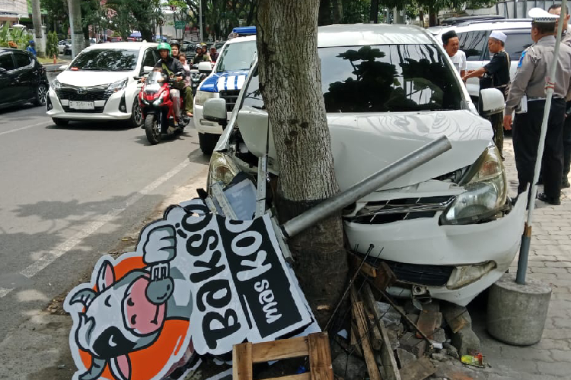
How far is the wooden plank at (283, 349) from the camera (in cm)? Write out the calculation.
Endpoints: (251, 354), (308, 346)
Actual size ≈ 29.6 cm
Size in pixels = √((308 − 251)² + (354 − 346)²) = 58 px
Focal length ≈ 610 px
Depth = focal length × actual size / size in pixels = 610 × 29.6 / 58 = 311.3 cm
